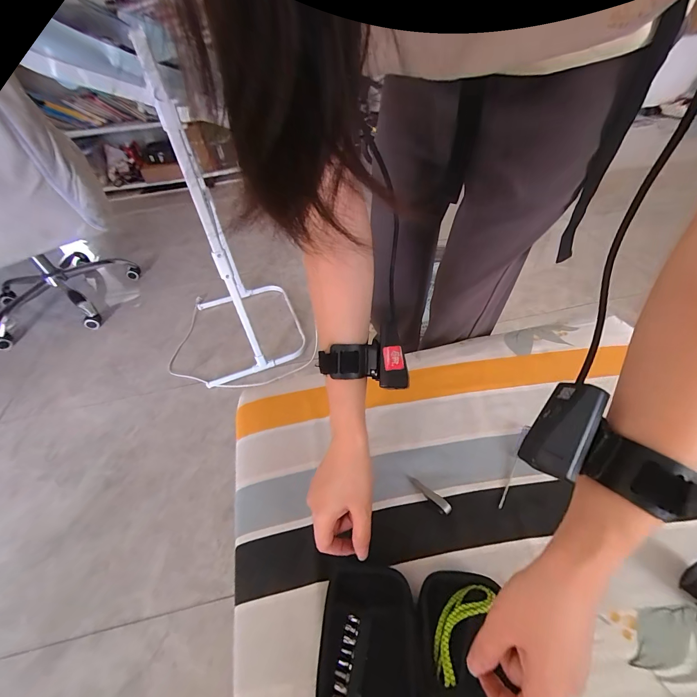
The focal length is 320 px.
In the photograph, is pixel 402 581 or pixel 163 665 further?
pixel 163 665

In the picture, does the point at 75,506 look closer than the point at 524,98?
No

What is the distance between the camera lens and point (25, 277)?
1099 millimetres

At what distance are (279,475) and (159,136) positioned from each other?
95.06 inches

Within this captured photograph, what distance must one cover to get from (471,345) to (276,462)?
38.5 centimetres

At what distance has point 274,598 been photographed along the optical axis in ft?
1.125

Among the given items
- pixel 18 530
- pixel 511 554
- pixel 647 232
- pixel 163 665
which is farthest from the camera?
pixel 647 232

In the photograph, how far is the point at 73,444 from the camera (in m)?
0.880

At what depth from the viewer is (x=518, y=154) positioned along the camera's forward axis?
396mm

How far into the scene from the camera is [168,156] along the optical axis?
6.368 ft

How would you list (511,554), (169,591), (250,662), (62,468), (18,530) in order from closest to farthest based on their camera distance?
(250,662) < (511,554) < (169,591) < (18,530) < (62,468)

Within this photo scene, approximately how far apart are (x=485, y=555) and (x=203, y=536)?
2.150 feet

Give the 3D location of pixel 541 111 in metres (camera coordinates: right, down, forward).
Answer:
(0.224, -0.274, 0.368)

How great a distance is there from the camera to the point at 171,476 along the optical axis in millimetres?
803

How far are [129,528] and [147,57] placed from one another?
2.994 feet

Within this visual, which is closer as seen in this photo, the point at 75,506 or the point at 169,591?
the point at 169,591

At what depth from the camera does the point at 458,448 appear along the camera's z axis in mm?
437

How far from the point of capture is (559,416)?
0.743ft

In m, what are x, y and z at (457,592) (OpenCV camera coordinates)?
(0.112, 0.250, 0.325)

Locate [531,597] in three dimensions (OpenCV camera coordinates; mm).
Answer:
(127, 173, 221)

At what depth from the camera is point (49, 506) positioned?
0.772 m

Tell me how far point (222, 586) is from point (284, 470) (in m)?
0.453

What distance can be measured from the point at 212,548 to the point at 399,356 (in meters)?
0.694
